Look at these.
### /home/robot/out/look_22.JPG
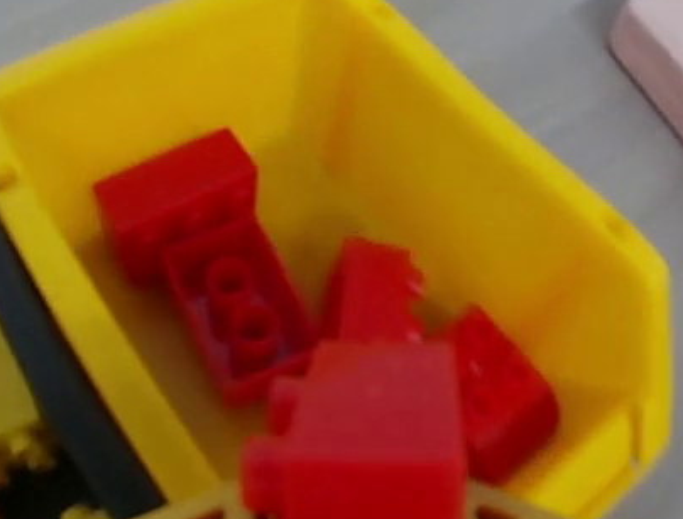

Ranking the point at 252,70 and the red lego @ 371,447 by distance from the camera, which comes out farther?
The point at 252,70.
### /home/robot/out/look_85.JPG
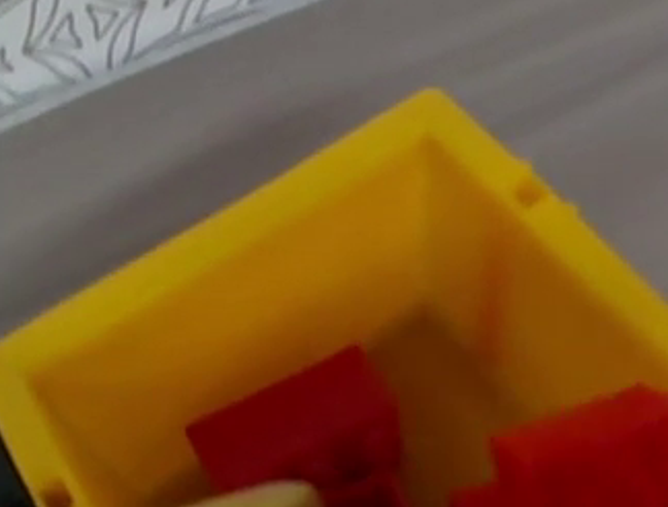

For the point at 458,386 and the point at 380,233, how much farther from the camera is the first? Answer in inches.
Approximately 1.2 inches.
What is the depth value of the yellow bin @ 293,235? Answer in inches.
Approximately 7.0 inches.
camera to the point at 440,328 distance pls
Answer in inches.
Approximately 9.0 inches.
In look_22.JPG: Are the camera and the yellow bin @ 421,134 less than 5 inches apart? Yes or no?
No.
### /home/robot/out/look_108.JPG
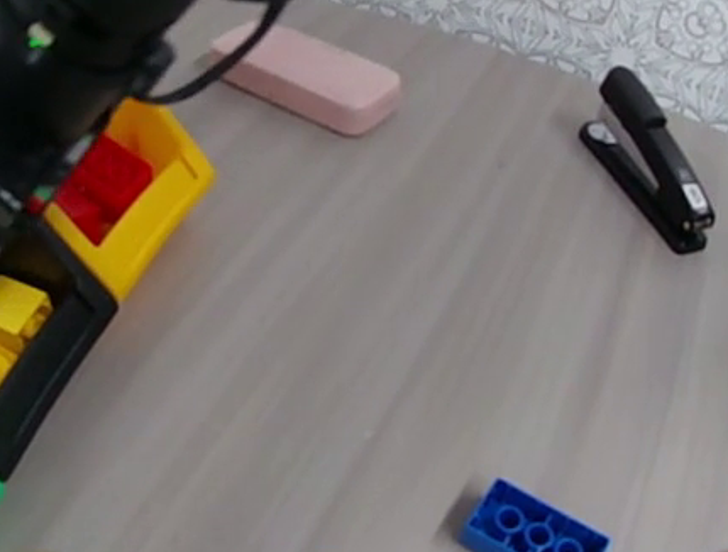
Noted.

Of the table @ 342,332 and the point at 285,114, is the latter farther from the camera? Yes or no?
Yes.
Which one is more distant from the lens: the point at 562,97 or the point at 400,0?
The point at 400,0.
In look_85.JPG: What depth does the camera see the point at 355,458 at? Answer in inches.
Approximately 7.7 inches.
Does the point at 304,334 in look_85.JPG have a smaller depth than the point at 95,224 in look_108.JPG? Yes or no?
Yes.
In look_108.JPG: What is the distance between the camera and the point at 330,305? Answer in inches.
Approximately 16.4 inches.
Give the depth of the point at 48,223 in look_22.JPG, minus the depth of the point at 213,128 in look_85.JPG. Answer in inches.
-5.8 inches.
